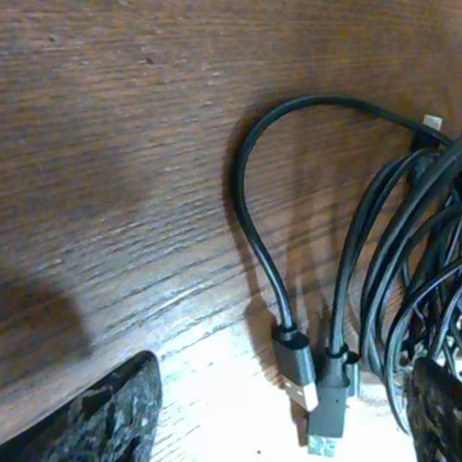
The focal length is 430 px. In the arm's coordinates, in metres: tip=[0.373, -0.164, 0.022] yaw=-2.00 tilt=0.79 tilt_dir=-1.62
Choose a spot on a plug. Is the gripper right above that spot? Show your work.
Plug: at (290, 343)
Spot straight below the gripper: (204, 326)
Gap right in the image ≈ 0.029 m
Gap up in the image ≈ -0.012 m
Image right, in the arm's axes = (cos(yaw), sin(yaw)) = (cos(-2.00), sin(-2.00)) = (-0.416, -0.909)
Image up, in the arm's axes = (-sin(yaw), cos(yaw)) = (0.909, -0.416)
Move = gap right * image right + gap up * image up = 0.029 * (-0.416, -0.909) + (-0.012) * (0.909, -0.416) = (-0.023, -0.021) m
New position = tip + move = (0.373, -0.164) + (-0.023, -0.021) = (0.350, -0.185) m
Length of the move = sqrt((-0.023)^2 + (-0.021)^2) = 0.031 m
Lined up (within 0.02 m)? 0.031 >= 0.02, so no
